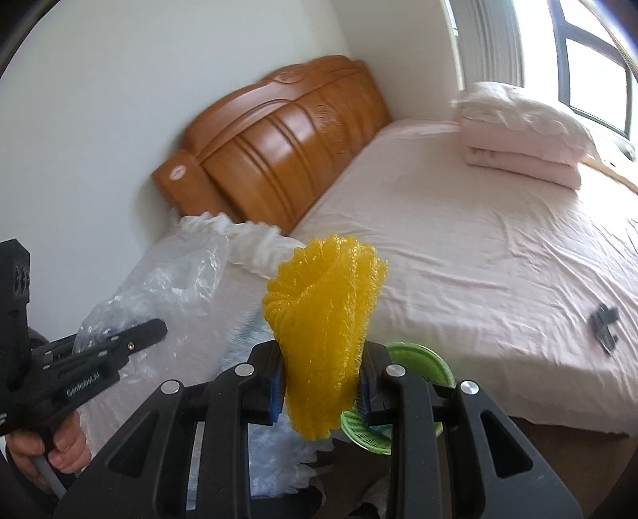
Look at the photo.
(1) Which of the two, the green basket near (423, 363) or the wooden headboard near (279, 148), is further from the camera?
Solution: The wooden headboard
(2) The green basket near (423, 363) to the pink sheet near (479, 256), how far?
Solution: 14.5 inches
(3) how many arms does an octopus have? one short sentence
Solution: An octopus has eight arms.
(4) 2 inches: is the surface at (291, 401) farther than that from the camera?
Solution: Yes
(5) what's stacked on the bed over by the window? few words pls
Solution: folded pink bedding
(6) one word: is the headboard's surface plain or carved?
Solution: Carved
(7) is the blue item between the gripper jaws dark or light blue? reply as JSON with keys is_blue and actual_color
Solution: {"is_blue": false, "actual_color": "yellow"}
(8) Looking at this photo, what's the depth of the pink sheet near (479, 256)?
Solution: 25.0 inches
